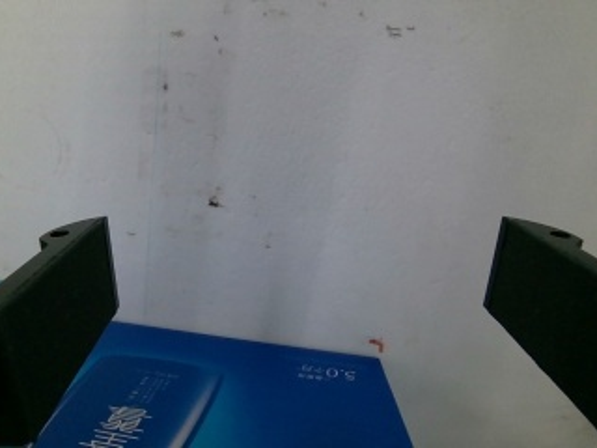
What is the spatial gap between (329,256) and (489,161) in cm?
10.9

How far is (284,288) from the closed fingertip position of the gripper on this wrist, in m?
0.146

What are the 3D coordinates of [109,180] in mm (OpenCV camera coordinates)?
(-120, -28, 246)

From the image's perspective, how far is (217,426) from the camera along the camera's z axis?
0.567ft

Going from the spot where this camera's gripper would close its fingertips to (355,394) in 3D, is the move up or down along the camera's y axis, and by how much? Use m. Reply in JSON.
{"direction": "down", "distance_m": 0.083}

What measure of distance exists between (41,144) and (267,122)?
0.475 ft

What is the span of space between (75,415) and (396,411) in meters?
0.151

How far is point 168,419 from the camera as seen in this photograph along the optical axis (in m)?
0.172

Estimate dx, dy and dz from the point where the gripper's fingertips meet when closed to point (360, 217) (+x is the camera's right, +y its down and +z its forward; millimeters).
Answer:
(37, -11, 136)

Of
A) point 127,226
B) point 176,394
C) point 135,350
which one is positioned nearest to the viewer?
point 176,394

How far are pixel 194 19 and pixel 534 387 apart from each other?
307mm

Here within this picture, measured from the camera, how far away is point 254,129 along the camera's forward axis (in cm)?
24.3

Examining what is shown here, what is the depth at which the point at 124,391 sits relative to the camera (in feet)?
0.605

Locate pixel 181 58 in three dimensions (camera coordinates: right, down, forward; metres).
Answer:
(-0.070, -0.099, 0.237)

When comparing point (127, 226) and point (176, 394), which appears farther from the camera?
point (127, 226)

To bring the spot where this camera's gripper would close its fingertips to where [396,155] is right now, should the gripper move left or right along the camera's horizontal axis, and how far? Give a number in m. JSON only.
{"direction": "right", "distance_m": 0.057}

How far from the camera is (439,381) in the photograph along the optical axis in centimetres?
26.4

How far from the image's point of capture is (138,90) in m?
0.240

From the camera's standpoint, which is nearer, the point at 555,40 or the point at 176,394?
the point at 176,394

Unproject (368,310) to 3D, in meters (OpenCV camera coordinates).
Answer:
(0.043, 0.054, 0.258)

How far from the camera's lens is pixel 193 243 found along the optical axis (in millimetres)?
251

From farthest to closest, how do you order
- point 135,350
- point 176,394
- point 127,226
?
point 127,226, point 135,350, point 176,394

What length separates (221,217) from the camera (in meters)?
0.249

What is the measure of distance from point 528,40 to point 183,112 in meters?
0.202

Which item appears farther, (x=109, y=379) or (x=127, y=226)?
(x=127, y=226)

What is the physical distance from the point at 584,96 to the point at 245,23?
7.79 inches

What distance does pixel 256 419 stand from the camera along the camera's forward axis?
0.600 ft
